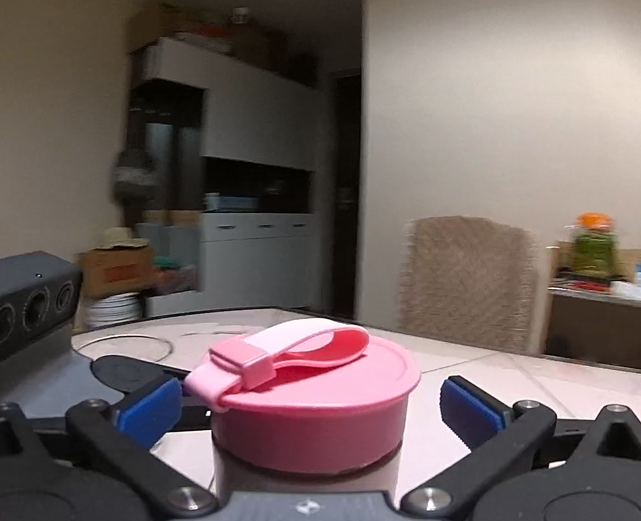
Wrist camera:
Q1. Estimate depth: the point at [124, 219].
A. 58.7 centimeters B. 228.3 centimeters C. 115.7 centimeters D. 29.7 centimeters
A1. B. 228.3 centimeters

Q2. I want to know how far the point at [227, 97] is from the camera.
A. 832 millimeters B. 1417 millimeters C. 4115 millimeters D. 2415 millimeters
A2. D. 2415 millimeters

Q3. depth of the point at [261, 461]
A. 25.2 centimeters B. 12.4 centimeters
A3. B. 12.4 centimeters

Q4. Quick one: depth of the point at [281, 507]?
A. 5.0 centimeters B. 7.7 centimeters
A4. A. 5.0 centimeters

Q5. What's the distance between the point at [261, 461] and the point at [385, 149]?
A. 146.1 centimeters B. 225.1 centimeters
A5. A. 146.1 centimeters

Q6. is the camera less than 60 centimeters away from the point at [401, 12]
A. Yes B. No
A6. B. No

